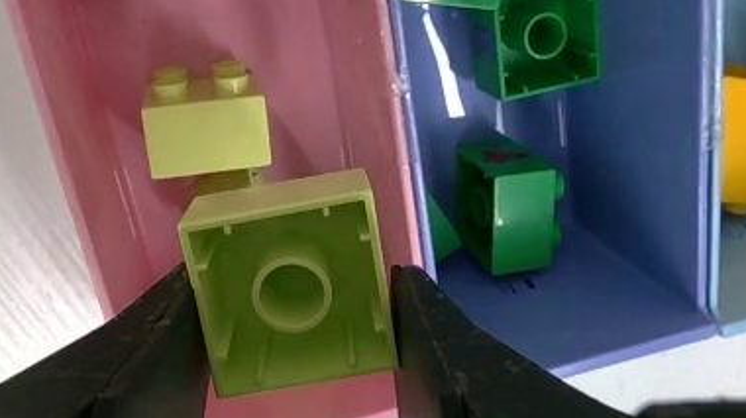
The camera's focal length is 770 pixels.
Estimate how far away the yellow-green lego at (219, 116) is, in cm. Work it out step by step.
Actual size: about 3.1 cm
Edges: (144, 125), (265, 112)
Apparent size = sqrt((265 - 144)^2 + (125 - 112)^2) = 122 px
Distance = focal length * actual size / apparent size = 770 * 3.1 / 122 = 19.6 cm
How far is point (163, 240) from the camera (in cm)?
23.8
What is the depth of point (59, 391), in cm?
8.5
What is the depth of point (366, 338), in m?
0.135
